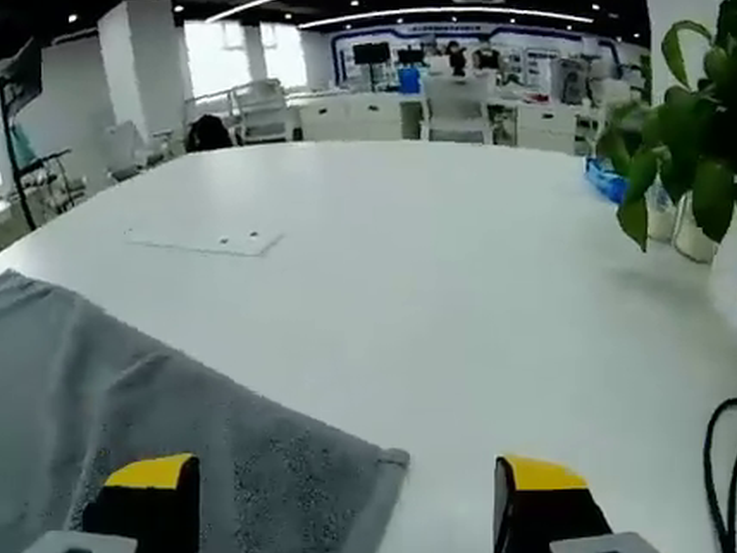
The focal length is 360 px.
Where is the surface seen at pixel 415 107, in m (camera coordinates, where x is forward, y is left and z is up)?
(2.490, -0.367, 1.248)

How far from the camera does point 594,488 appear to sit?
0.433ft

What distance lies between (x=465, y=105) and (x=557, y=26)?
4867mm

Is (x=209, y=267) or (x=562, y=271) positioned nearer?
(x=562, y=271)

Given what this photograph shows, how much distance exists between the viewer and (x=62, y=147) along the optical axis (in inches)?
124.54

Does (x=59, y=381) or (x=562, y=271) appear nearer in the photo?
(x=59, y=381)

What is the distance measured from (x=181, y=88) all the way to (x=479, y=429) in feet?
16.486

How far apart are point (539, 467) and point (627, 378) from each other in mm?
155

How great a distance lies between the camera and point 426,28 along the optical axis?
542.1 centimetres

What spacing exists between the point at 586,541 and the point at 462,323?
19.7cm

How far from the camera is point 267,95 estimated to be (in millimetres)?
2594

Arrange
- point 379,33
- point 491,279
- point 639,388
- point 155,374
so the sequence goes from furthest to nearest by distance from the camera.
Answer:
point 379,33 > point 491,279 > point 155,374 > point 639,388

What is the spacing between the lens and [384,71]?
5.281m

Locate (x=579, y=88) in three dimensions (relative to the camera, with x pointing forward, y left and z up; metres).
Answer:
(2.432, -1.819, 1.610)

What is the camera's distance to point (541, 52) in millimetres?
5045

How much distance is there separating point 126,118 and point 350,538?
478.7 cm

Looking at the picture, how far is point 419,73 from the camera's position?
2.902 meters

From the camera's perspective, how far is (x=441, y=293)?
281mm

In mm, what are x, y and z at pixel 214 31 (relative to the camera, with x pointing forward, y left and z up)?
(4516, 2341, 3992)

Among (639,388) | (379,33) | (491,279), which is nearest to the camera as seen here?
(639,388)

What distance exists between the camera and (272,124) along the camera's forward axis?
8.821 ft

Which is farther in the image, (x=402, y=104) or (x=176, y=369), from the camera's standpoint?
(x=402, y=104)

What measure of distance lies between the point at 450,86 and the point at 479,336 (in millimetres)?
2571
